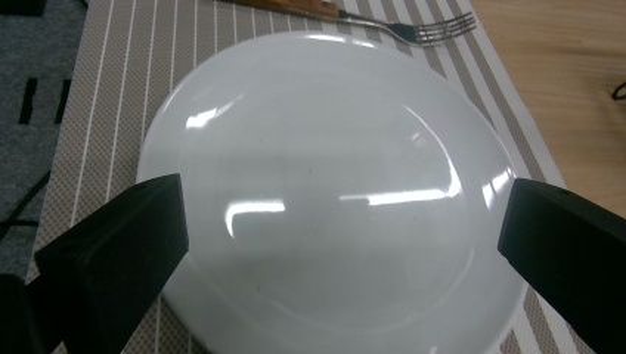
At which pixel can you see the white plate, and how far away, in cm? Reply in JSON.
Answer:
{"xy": [325, 199], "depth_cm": 17.0}

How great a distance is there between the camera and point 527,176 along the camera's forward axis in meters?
0.212

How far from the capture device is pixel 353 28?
0.793ft

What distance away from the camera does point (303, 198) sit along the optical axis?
168 millimetres

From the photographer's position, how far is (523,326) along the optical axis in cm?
16.4

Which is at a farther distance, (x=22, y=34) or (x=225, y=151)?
(x=22, y=34)

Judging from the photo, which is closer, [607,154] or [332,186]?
[332,186]

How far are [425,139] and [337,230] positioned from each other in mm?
86

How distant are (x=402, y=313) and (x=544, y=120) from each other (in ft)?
0.639

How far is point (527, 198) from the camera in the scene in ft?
0.248

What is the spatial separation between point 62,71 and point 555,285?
113.0 centimetres

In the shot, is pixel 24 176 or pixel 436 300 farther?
pixel 24 176

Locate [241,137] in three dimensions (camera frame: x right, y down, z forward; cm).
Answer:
(-3.8, -2.1, 17.4)

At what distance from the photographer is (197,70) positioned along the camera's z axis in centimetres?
17.3

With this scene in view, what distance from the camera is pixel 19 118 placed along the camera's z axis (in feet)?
2.573

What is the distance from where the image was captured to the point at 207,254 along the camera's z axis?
0.142m

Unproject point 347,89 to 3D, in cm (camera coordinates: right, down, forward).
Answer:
(2.3, -5.6, 20.5)

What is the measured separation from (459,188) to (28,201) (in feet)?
2.903
